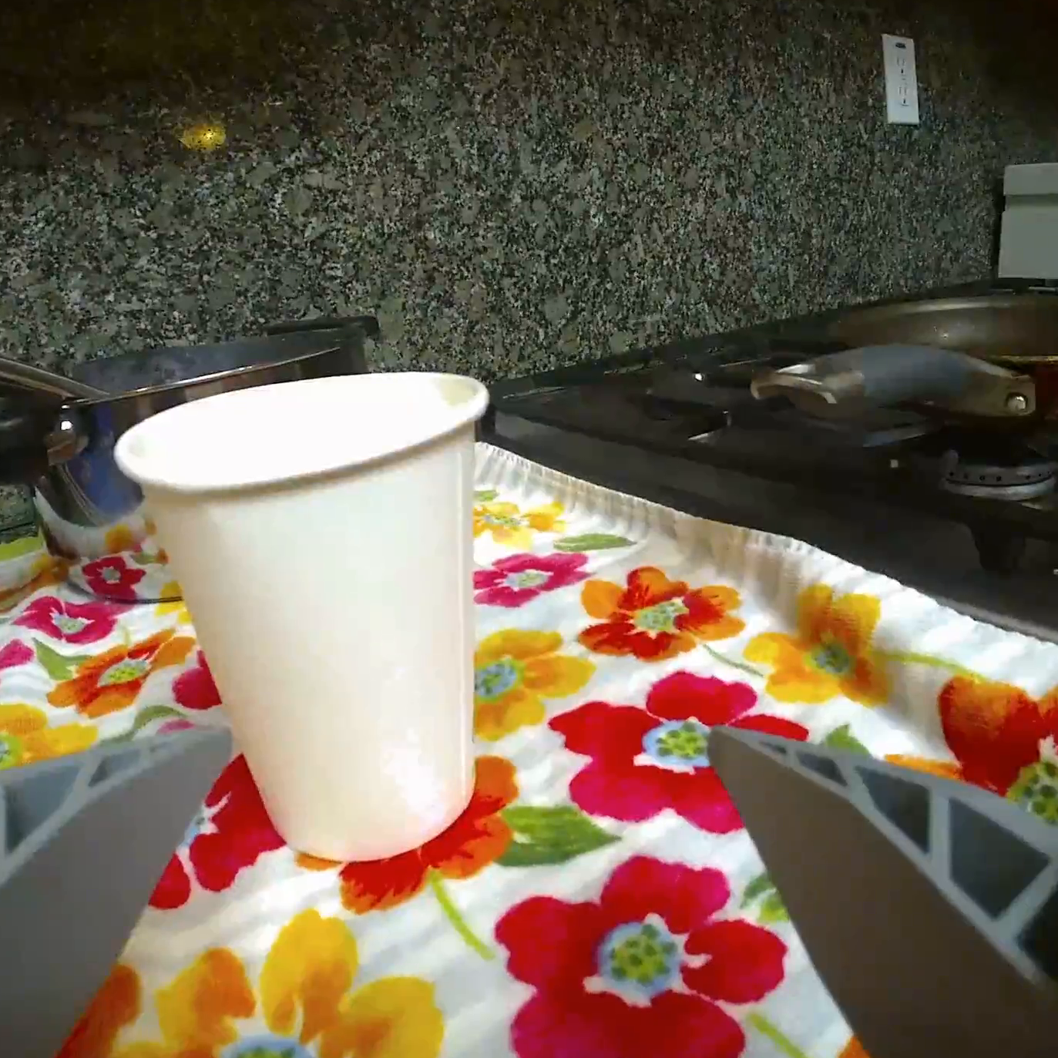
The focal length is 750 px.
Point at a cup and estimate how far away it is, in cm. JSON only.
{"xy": [326, 623], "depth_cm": 14.9}
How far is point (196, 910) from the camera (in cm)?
17.1
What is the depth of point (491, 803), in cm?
19.7
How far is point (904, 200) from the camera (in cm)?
91.9
